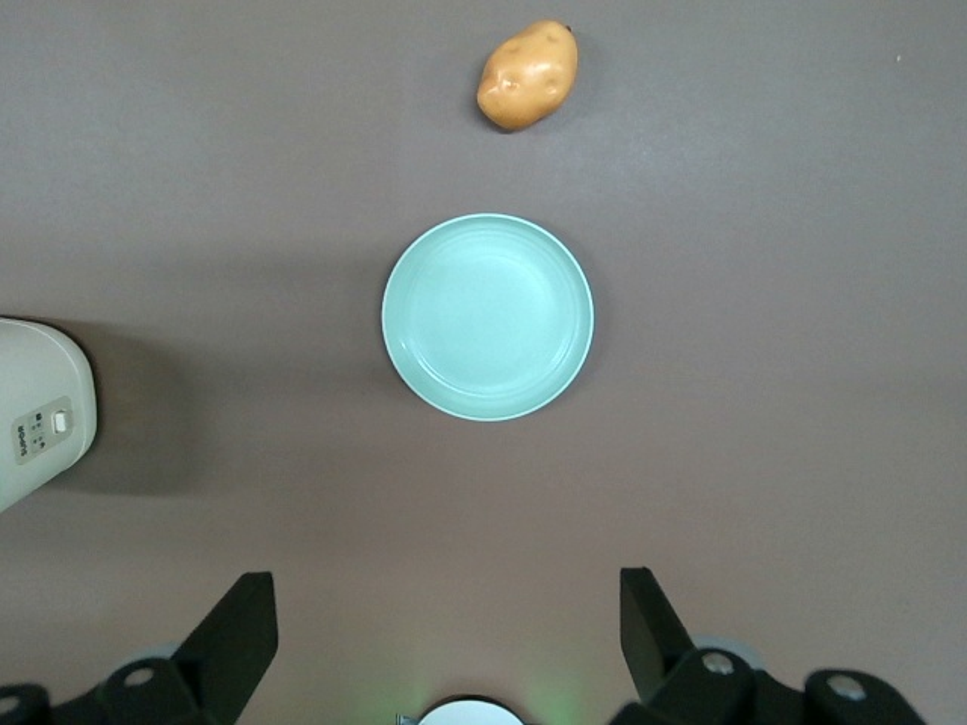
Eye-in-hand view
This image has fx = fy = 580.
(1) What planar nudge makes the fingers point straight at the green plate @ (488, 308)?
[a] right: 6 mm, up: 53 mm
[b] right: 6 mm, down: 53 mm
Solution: [a]
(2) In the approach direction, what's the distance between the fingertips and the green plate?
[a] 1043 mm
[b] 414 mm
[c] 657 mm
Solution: [b]
